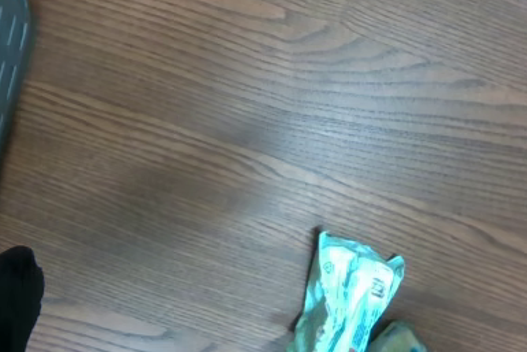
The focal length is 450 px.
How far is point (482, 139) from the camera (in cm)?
39.0
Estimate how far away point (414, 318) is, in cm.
38.2
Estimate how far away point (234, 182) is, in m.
0.37
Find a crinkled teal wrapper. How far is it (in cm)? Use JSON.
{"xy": [351, 286], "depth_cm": 35.0}
